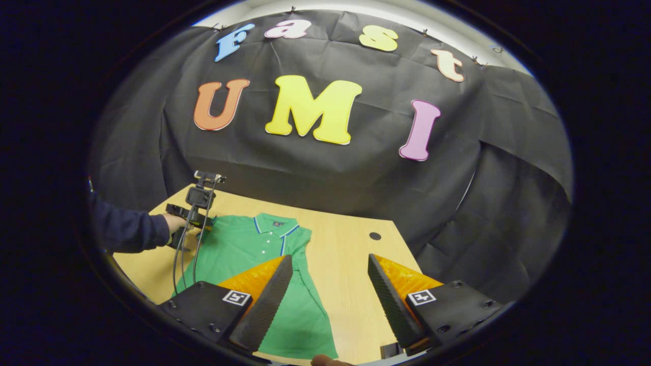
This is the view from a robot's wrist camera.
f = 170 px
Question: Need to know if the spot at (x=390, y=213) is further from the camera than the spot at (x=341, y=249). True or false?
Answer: true

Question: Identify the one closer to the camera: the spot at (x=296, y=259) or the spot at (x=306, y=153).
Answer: the spot at (x=296, y=259)

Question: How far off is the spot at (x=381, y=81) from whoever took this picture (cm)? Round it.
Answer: 52 cm

